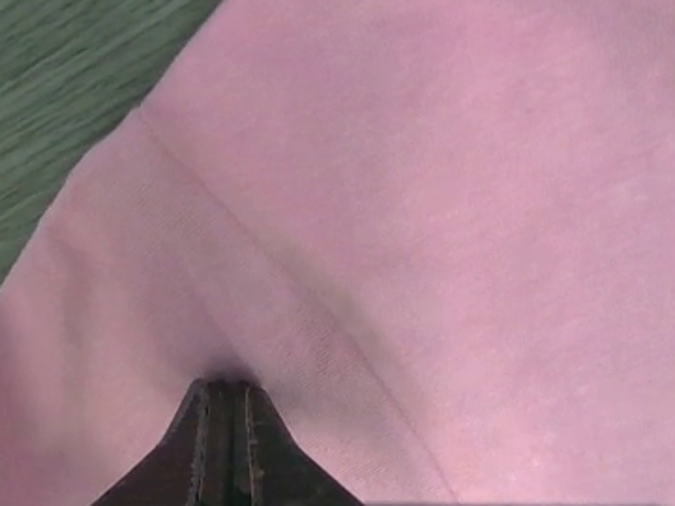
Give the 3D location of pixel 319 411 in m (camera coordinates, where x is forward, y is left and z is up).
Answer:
(0.145, 0.004, -0.031)

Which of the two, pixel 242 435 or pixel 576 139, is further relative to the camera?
pixel 576 139

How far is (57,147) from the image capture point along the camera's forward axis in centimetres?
13.4

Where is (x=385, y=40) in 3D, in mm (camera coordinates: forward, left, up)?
(123, -7, 34)

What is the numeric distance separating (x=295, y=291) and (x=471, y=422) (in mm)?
44

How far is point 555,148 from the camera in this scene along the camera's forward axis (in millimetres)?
128

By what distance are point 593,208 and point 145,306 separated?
83 millimetres

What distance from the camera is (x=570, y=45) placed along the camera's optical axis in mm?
123

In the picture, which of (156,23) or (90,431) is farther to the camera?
(90,431)

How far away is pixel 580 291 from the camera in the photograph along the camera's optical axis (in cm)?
13.7

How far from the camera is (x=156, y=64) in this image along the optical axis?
0.128 m

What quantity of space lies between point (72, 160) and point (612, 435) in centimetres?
11.6

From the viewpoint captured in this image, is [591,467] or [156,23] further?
[591,467]

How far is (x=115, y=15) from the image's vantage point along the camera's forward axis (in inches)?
4.91

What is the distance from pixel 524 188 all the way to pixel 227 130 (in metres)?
0.052

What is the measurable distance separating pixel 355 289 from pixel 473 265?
0.021m

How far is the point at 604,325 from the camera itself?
13.9 cm

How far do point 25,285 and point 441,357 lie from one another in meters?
0.083

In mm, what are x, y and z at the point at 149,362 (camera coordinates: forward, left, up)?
(144, 38, -22)

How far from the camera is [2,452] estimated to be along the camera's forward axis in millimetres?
154

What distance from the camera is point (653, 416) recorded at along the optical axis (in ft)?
0.477

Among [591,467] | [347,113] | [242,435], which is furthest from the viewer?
[591,467]

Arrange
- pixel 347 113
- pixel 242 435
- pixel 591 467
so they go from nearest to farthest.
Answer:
pixel 242 435 → pixel 347 113 → pixel 591 467
